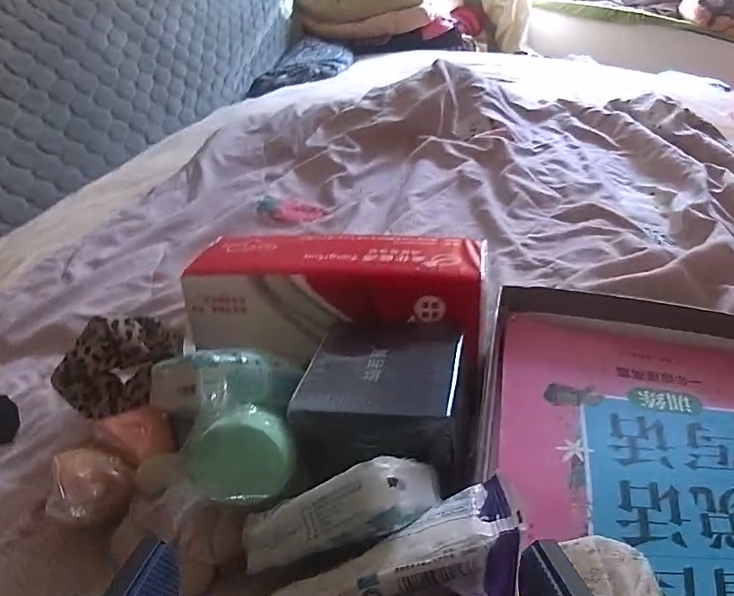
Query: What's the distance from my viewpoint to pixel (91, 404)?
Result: 10.8 in.
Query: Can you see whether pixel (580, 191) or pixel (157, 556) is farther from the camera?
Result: Pixel (580, 191).
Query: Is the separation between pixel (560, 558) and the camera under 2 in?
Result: No.
